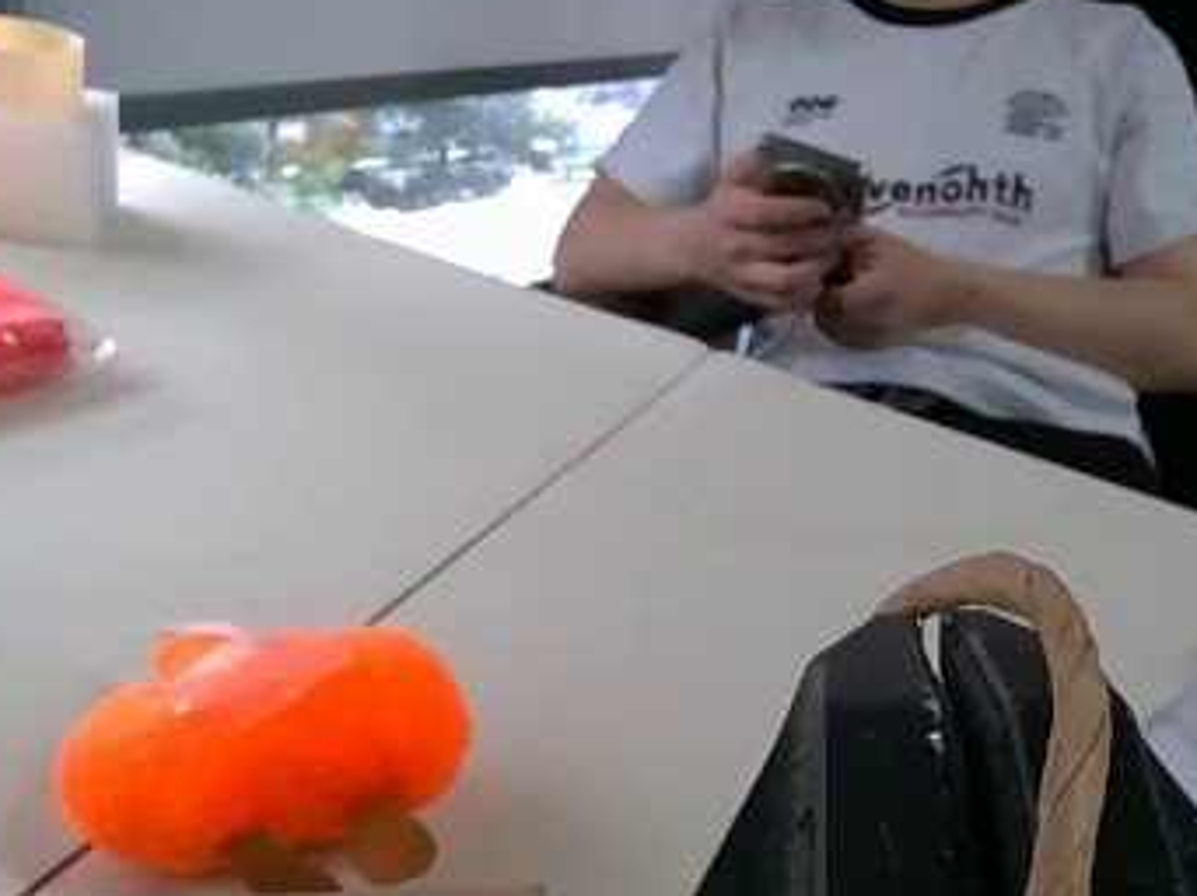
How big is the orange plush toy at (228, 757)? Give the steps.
Actual span: about 9.0 cm
Opposite edges: (61, 757), (463, 757)
Apparent span = 463 - 61 = 402 px
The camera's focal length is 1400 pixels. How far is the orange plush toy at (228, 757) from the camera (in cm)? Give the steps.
Depth = focal length * actual span / apparent span = 1400 * 9.0 / 402 = 31.3 cm
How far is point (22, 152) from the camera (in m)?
0.615
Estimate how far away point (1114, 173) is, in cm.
110.6
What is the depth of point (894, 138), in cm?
110.8
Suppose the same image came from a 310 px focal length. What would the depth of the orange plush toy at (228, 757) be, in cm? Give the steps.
Depth = focal length * actual span / apparent span = 310 * 9.0 / 402 = 6.9 cm
